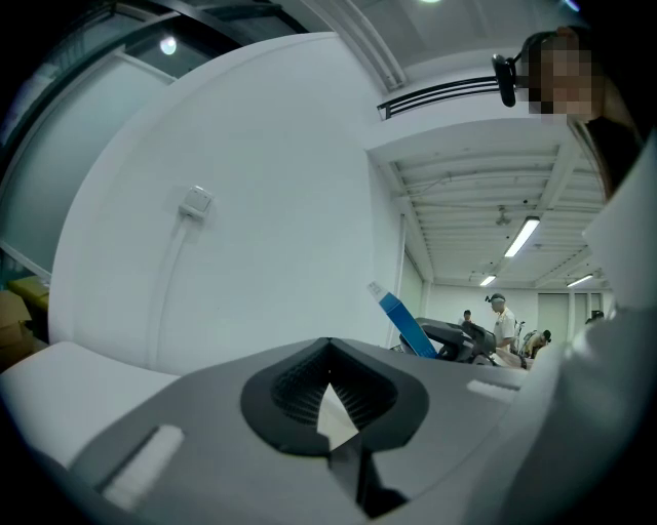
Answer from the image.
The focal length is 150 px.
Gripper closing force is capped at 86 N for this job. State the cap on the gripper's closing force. 86 N
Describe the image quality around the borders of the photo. Fisheye distortion with dark, vignetted corners
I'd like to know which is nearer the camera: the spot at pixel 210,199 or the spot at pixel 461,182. The spot at pixel 210,199
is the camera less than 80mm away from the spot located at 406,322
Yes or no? No
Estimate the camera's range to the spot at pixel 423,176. 1615mm
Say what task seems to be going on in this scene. Perhaps picking up or placing a white item
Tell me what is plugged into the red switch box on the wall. The wall box is white, not red
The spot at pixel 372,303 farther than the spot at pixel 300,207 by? 588mm
